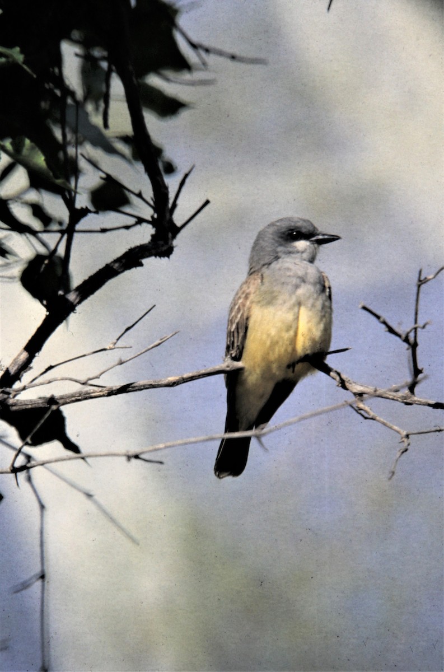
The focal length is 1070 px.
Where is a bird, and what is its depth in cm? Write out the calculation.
Pixel: (272, 330)
Edge pixels: (232, 475), (305, 219)
Size in pixels = √((305 - 232)² + (475 - 219)²) = 266 px
Actual size ≈ 21.5 cm
Depth = focal length × actual size / size in pixels = 1070 × 21.5 / 266 = 86.5 cm
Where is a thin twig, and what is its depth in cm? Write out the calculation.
Pixel: (415, 336)
Edge pixels: (412, 393), (420, 268)
Size in pixels = √((420 - 412)² + (393 - 268)²) = 125 px
Actual size ≈ 8.2 cm
Depth = focal length × actual size / size in pixels = 1070 × 8.2 / 125 = 70.2 cm
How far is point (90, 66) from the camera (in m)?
0.627
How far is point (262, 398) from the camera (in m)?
0.882
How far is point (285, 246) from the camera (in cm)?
91.1
